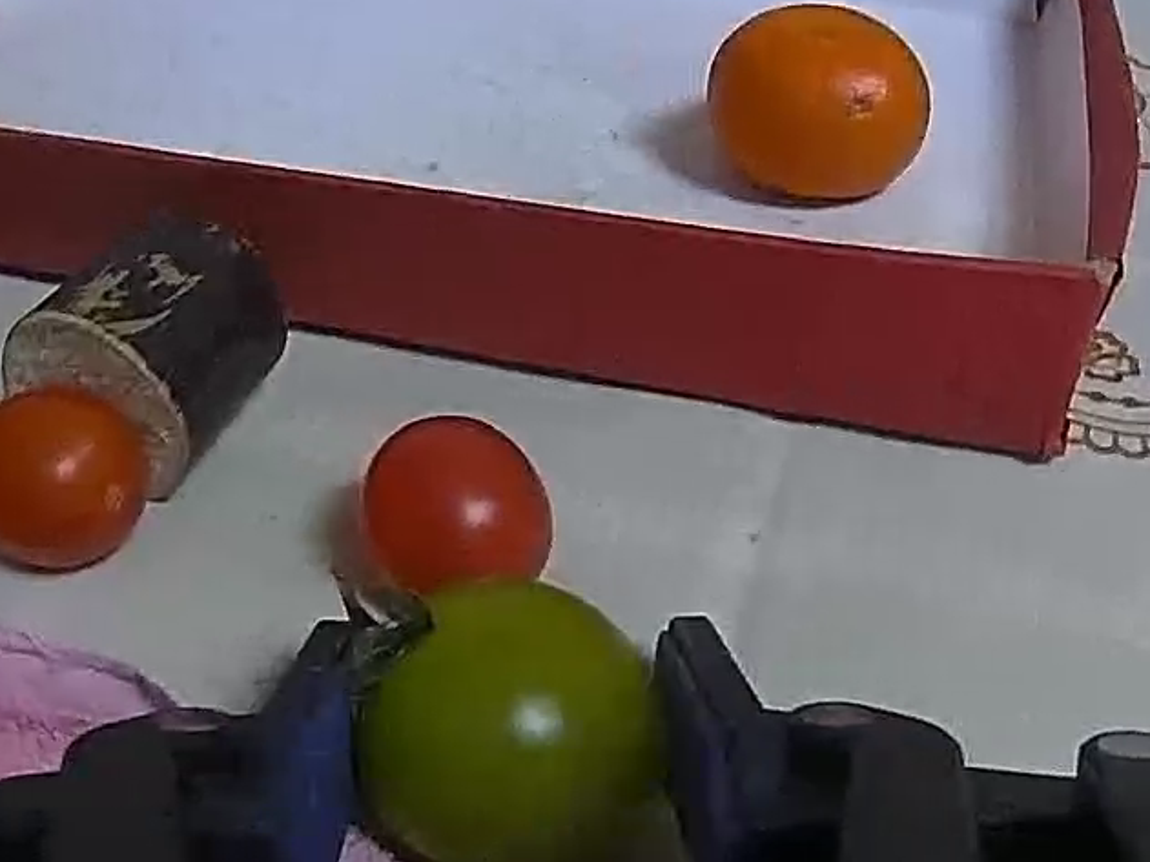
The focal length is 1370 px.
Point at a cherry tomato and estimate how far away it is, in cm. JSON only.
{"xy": [53, 469], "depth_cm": 18.0}
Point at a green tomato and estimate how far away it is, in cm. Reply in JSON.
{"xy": [509, 749], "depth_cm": 12.1}
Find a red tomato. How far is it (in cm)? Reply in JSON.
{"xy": [449, 494], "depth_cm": 17.6}
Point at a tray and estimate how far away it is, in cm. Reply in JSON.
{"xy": [418, 66], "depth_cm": 32.9}
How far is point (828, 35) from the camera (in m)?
0.264
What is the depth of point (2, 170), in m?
0.239
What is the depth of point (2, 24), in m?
0.366
